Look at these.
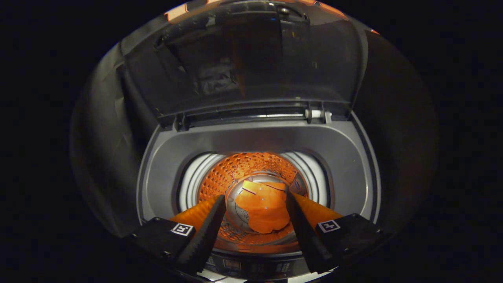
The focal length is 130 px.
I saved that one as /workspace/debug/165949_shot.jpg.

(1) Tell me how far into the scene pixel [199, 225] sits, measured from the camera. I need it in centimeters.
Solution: 7.5 centimetres
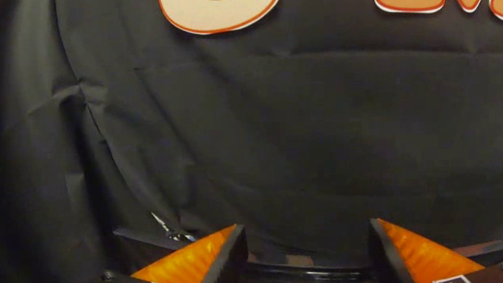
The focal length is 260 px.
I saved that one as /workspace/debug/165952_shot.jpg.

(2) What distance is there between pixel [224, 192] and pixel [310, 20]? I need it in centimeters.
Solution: 51.4 centimetres
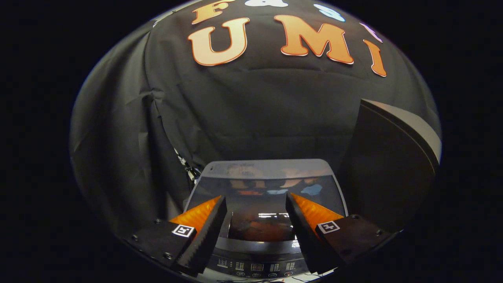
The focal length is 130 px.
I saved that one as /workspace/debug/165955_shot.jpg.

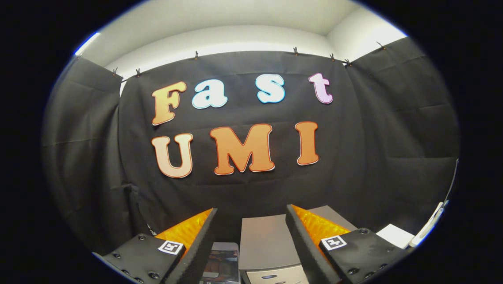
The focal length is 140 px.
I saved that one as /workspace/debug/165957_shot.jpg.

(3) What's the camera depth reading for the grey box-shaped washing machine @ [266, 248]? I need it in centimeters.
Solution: 35.4 centimetres
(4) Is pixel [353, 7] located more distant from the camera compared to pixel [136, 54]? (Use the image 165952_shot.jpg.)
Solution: No
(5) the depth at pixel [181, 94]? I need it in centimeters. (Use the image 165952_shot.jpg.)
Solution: 55.2 centimetres
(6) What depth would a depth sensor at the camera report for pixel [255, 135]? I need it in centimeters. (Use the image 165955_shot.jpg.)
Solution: 62.8 centimetres
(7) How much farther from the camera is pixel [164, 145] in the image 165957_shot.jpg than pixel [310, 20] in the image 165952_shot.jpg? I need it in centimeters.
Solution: 44.9 centimetres
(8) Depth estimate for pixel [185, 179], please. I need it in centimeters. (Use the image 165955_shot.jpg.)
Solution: 69.7 centimetres
